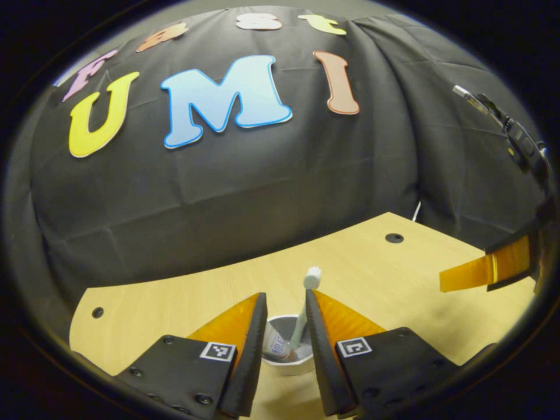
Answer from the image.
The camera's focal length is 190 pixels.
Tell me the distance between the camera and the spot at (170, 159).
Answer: 0.474 meters
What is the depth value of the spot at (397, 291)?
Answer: 0.282 meters
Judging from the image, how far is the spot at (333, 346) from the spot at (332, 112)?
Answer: 0.676 meters
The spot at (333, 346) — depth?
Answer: 0.063 meters
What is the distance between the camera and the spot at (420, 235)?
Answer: 0.441 meters
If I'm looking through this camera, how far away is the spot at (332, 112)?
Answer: 0.538 meters
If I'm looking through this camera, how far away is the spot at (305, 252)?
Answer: 0.477 meters
